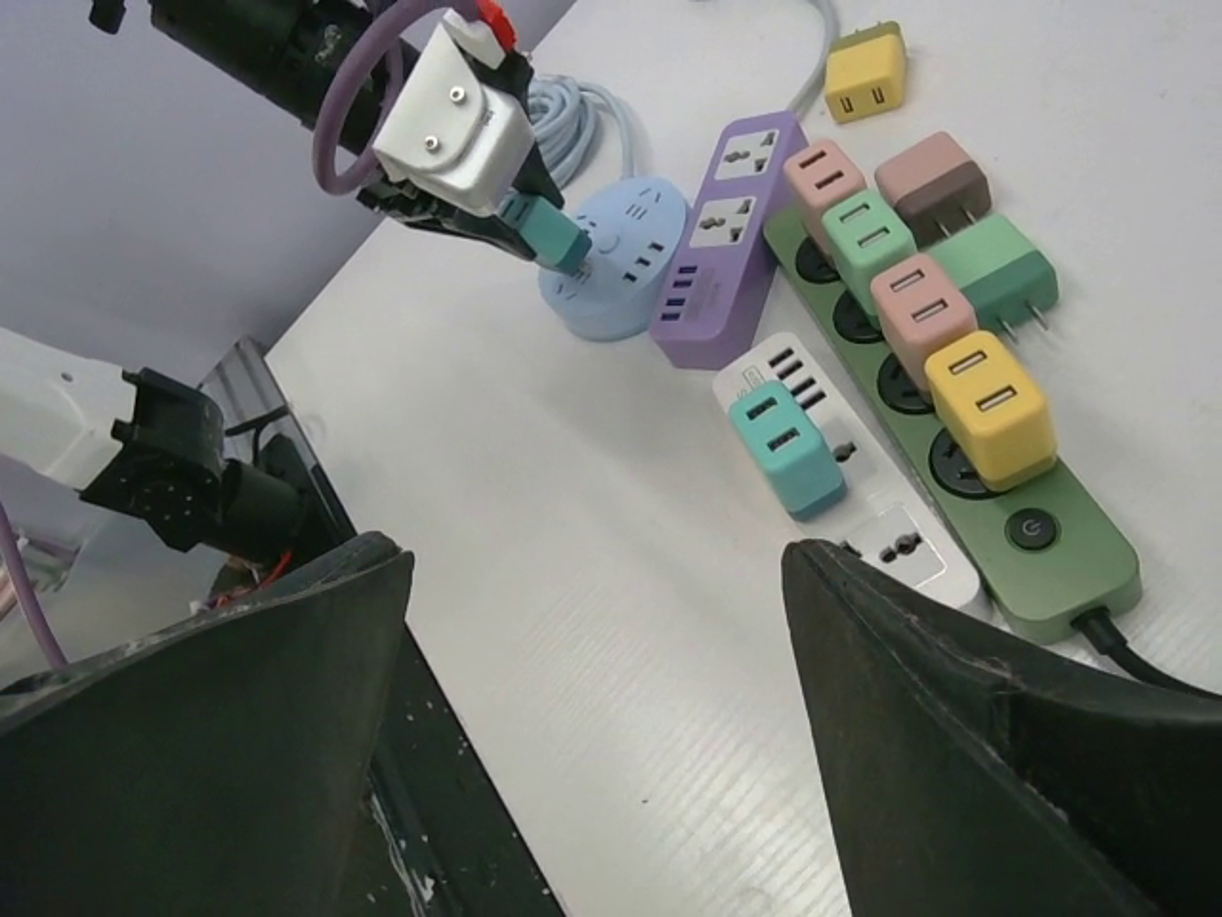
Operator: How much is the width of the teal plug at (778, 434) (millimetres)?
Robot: 25 mm.
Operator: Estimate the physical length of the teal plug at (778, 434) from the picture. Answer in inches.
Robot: 2.2 in.
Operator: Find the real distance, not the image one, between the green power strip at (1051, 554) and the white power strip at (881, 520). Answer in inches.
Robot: 2.4 in.
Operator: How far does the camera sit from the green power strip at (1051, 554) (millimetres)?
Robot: 260 mm.
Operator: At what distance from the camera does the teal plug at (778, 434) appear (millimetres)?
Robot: 286 mm.
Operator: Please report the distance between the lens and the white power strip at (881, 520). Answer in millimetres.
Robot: 297 mm.
